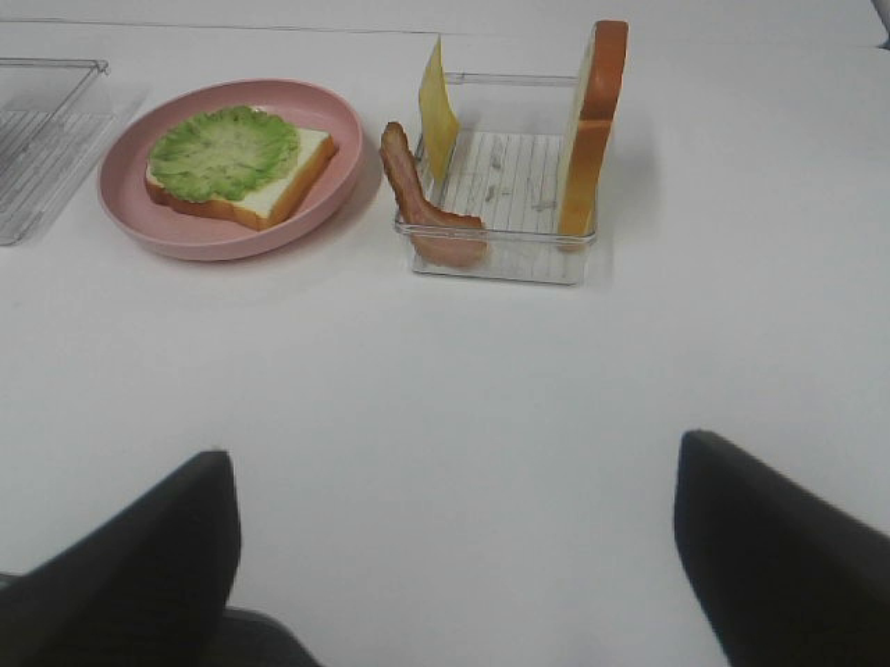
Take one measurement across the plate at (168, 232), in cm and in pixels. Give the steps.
Real span ≈ 20.0 cm
Opposite edges: (101, 203), (361, 138)
Apparent span = √((361 - 101)² + (203 - 138)²) = 268 px
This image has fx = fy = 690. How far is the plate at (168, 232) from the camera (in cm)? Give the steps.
Depth = focal length · real span / apparent span = 690 · 20.0 / 268 = 51.5 cm
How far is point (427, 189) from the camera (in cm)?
53.7
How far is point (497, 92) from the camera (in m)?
0.574
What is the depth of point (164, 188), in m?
0.527
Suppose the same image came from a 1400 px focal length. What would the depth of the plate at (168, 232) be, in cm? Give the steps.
Depth = focal length · real span / apparent span = 1400 · 20.0 / 268 = 104.5 cm
